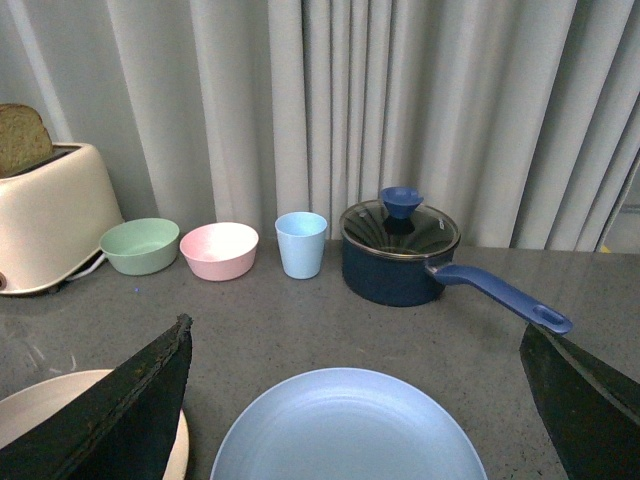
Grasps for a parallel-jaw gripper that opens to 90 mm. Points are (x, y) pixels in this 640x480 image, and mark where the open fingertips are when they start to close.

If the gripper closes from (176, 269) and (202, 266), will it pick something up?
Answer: Yes

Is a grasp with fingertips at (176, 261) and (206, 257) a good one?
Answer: Yes

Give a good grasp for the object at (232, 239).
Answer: [[228, 253], [262, 241]]

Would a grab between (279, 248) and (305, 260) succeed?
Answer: No

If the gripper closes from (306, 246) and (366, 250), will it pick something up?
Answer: No

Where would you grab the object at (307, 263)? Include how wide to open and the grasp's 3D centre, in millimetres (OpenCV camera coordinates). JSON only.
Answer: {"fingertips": [[270, 249], [330, 250]], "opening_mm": 88, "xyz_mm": [-29, 7, 577]}

